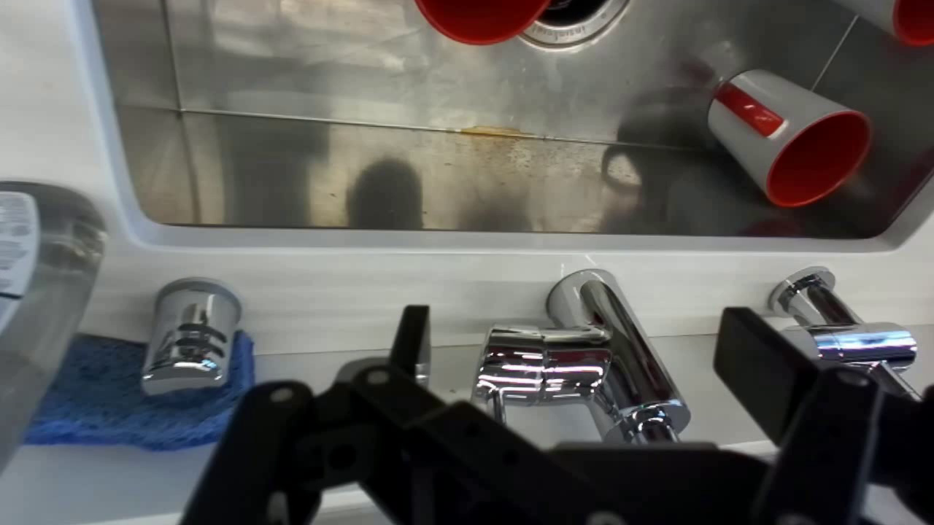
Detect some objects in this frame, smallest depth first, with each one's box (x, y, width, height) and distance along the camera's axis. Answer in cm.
- clear plastic bottle: [0, 182, 106, 288], 22.5 cm
- blue sponge: [26, 332, 229, 119], 27.9 cm
- chrome faucet: [473, 270, 217, 173], 31.6 cm
- chrome faucet: [768, 267, 152, 133], 38.3 cm
- stainless steel sink: [94, 0, 832, 238], 43.6 cm
- white and red mug: [708, 70, 164, 137], 46.4 cm

